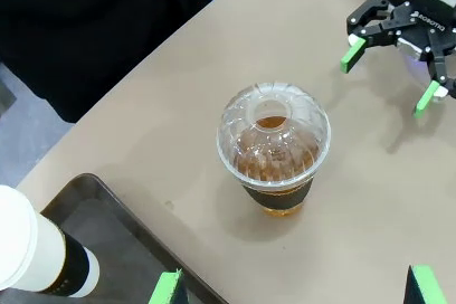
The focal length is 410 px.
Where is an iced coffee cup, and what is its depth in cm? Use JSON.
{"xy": [273, 131], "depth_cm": 30.0}
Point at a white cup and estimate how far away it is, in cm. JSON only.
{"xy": [10, 246], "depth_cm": 26.5}
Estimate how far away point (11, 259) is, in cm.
26.1
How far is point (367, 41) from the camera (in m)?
0.419
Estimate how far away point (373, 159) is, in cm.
47.3
